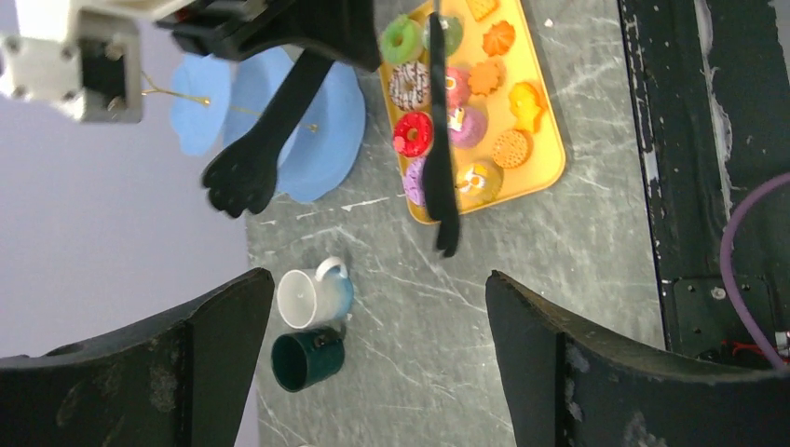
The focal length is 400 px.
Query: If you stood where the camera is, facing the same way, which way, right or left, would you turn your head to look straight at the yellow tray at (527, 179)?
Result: right
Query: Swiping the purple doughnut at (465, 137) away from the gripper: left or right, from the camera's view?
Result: right
